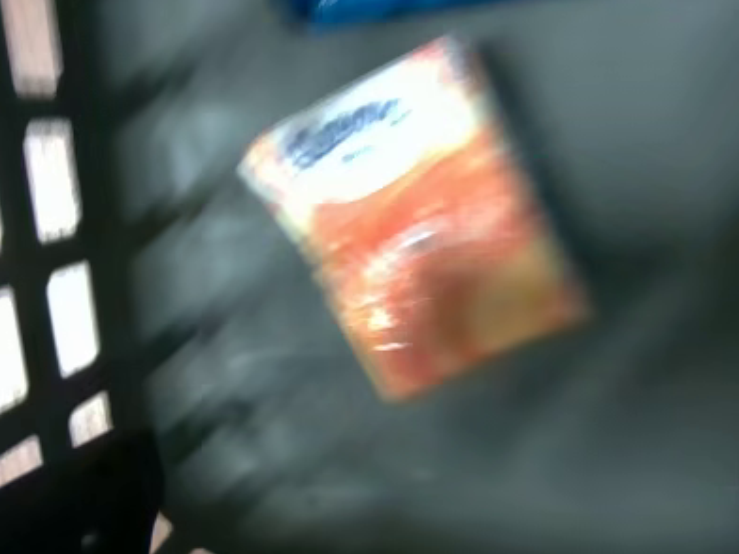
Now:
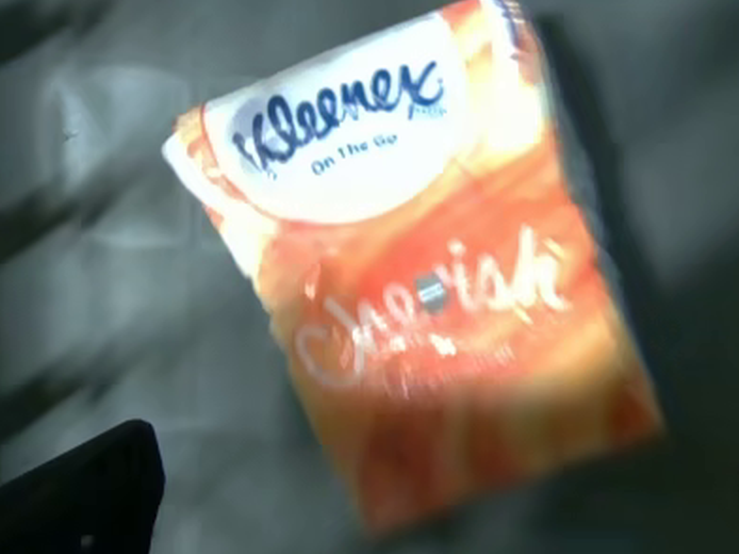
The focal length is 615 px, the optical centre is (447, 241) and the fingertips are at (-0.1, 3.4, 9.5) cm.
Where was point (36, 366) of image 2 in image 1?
[167, 319]
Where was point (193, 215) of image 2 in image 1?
[257, 210]
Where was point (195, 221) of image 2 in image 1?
[258, 213]
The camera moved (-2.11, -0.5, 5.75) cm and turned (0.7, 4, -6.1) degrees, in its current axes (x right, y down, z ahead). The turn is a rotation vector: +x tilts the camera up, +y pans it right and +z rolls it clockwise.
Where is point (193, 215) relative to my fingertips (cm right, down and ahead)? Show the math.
Match in image 1: (257, 210)
Lens distortion: small, but the shift is too small to rely on once the turn is undone
Depth by eye ≈ 11.1 cm
Right of the camera = (x - centre x) × depth / focal length = (193 - 447) × 11.1 / 615 = -4.6 cm
Down from the camera = (y - centre y) × depth / focal length = (215 - 241) × 11.1 / 615 = -0.5 cm
Offset = (right, down, depth) - fingertips = (-4.6, -0.5, 11.1) - (-0.1, 3.4, 9.5) = (-4.5, -3.9, 1.6) cm
Between the fingers? no
